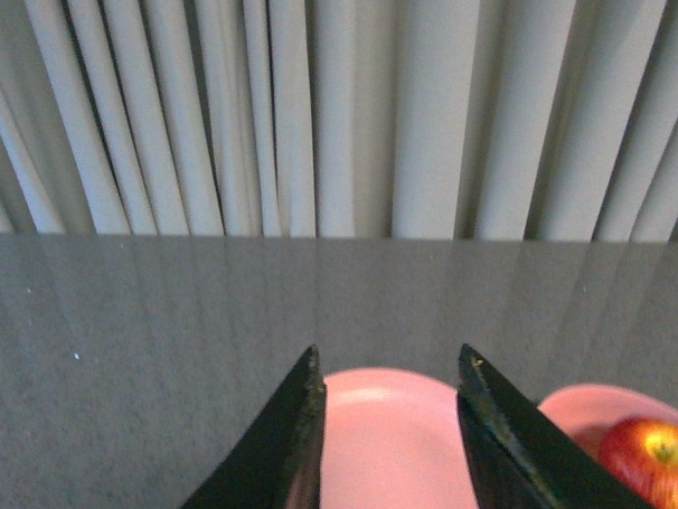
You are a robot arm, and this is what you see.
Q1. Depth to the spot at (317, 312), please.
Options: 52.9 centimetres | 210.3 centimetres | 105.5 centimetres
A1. 52.9 centimetres

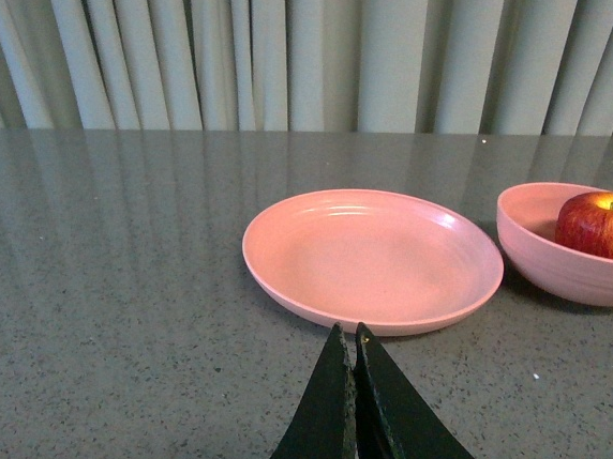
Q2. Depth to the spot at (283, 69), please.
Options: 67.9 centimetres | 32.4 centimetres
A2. 67.9 centimetres

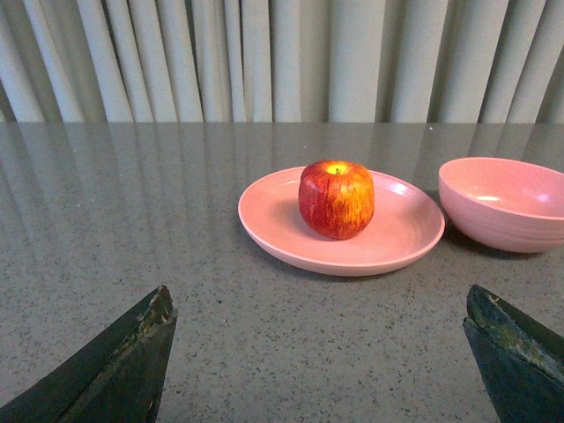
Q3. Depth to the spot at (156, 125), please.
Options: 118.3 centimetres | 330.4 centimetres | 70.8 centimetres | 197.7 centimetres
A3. 70.8 centimetres

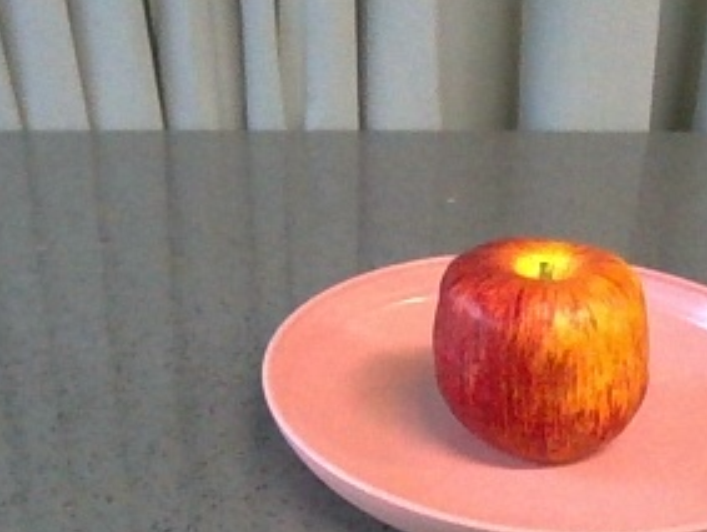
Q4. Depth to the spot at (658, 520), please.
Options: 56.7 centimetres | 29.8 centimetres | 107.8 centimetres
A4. 29.8 centimetres

